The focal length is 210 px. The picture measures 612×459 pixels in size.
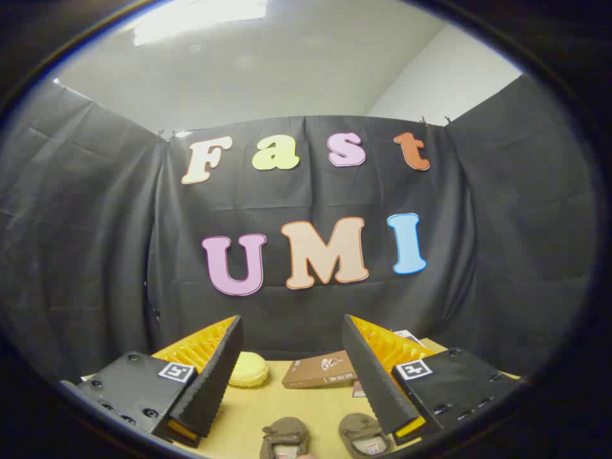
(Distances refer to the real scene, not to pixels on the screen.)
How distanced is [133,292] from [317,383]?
93.1 cm

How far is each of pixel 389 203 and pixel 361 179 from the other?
0.626 feet

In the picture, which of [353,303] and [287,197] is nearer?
[353,303]

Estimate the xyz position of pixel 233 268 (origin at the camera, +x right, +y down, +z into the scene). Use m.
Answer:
(-0.333, 0.201, 0.900)

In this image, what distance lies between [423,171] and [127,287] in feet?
5.41

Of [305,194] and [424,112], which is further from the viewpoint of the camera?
[424,112]

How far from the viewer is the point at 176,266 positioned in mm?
900

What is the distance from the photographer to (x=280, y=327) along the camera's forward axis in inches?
32.28

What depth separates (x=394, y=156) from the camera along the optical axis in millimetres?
995

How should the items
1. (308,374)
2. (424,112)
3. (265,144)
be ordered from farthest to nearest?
(424,112), (265,144), (308,374)

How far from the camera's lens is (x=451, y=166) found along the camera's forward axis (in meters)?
0.92

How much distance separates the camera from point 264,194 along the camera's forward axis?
98.1 centimetres

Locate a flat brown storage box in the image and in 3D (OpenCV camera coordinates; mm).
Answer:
(319, 371), at (46, 481, 480)

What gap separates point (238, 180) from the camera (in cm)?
101.5

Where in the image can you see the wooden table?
(280, 401)

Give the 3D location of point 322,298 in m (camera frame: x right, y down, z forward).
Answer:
(0.071, 0.332, 0.842)

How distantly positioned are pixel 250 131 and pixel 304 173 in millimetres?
499

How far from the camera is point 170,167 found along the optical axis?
107.2 centimetres

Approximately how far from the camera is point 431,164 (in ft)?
3.16
